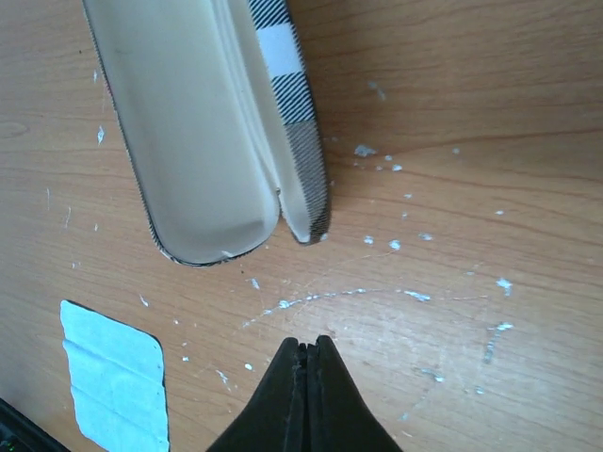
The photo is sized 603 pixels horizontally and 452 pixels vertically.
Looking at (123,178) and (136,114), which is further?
(123,178)

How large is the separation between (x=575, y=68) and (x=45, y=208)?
36.5 centimetres

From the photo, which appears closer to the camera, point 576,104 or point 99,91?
point 576,104

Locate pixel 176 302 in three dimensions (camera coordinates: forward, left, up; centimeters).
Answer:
(24.6, 8.3, -5.3)

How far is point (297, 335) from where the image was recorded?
0.655 ft

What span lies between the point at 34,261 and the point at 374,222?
1.093ft

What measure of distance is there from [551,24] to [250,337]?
0.656 feet

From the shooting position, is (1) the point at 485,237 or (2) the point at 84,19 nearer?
(1) the point at 485,237

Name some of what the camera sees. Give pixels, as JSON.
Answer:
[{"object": "case", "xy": [193, 122]}]

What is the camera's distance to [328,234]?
178mm

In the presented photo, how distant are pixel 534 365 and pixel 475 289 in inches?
1.43

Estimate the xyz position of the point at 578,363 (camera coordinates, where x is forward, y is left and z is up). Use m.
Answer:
(0.136, -0.103, -0.052)

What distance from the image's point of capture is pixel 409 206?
0.513 ft

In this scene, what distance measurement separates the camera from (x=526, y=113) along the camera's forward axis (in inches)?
5.09

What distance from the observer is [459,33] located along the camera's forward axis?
135mm

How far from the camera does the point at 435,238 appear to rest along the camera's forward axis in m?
0.153

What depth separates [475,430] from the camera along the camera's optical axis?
0.160 meters

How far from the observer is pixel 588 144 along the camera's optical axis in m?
0.122
